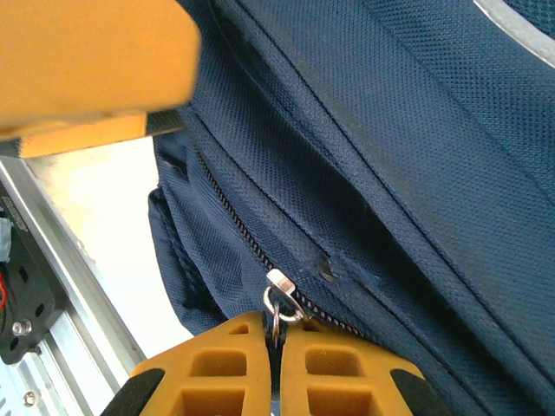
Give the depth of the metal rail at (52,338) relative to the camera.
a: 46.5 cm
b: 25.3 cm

b

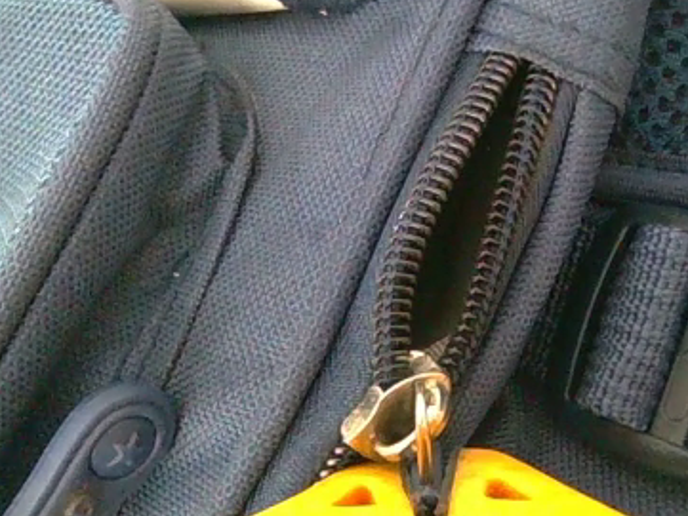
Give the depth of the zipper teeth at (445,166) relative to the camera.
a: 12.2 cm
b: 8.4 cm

b

